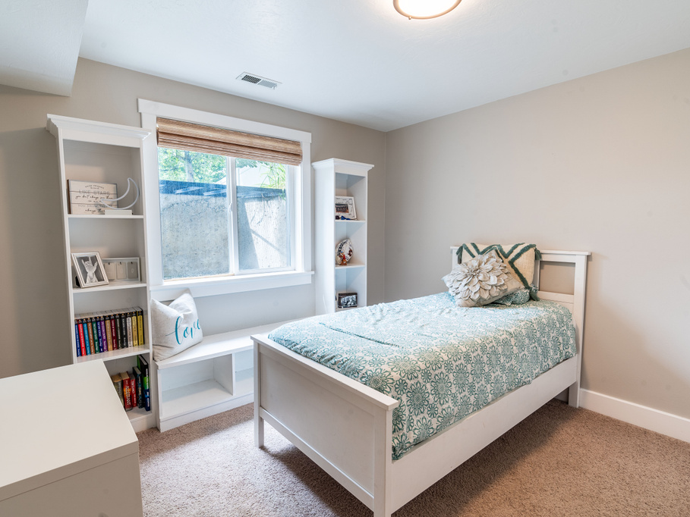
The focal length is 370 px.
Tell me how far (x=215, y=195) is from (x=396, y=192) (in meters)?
1.92

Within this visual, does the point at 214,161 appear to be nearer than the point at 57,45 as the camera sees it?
No

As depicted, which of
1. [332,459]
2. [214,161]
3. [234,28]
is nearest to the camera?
[332,459]

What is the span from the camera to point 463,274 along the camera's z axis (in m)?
2.78

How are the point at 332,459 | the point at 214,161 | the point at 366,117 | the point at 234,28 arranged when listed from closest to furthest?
the point at 332,459
the point at 234,28
the point at 214,161
the point at 366,117

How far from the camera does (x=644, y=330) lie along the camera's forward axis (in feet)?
8.02

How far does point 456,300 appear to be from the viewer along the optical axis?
2.72 m

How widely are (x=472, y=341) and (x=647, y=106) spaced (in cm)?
198

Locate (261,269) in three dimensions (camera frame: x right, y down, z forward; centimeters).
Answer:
(-74, 10, 328)

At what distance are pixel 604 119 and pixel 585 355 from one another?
169cm

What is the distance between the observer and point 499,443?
226 cm

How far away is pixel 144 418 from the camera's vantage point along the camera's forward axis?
7.86ft

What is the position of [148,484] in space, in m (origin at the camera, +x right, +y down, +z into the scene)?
(-1.01, 1.16, 1.89)

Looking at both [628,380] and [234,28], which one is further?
[628,380]

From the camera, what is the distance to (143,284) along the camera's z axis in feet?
7.57

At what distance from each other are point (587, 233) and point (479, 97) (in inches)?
53.8

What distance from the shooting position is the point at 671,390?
2.36 metres

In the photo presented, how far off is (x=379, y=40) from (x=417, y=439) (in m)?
2.07

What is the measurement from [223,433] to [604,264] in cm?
284

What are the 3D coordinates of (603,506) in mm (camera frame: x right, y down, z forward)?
(1214, 1170, 1728)

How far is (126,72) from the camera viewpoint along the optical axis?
97.6 inches

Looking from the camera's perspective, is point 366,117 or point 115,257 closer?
point 115,257

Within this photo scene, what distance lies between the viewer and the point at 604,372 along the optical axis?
8.66 ft
